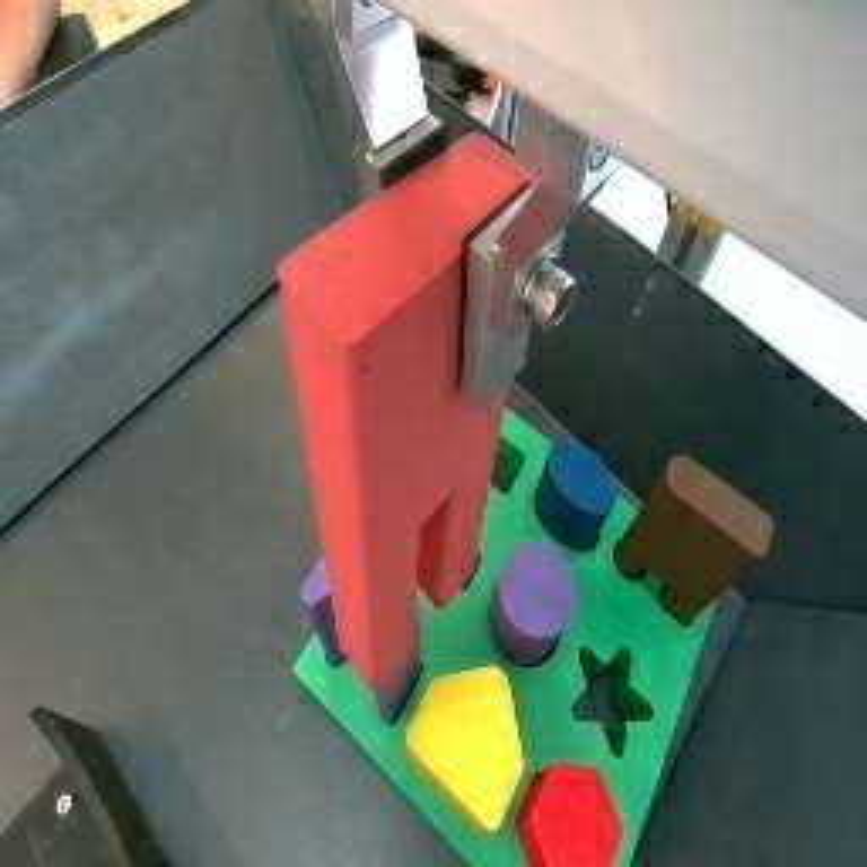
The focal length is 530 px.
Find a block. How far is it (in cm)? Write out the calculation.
Location: (465, 736)
Edge pixels: (414, 765), (520, 742)
Apparent size = sqrt((520 - 414)**2 + (765 - 742)**2) = 108 px
Real size ~ 6.2 cm
Depth = focal length * real size / apparent size = 530 * 6.2 / 108 = 30.4 cm
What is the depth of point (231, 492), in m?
0.47
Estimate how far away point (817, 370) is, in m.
0.44
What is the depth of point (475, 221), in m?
0.12
